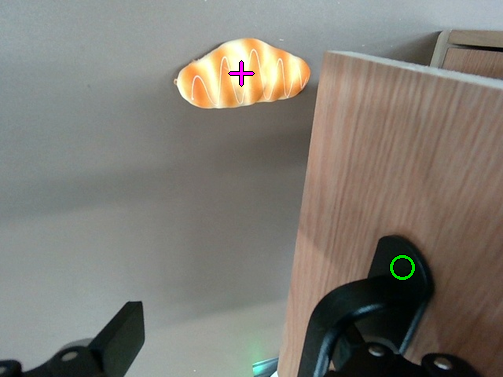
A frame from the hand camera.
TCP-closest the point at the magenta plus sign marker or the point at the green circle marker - The point at the green circle marker.
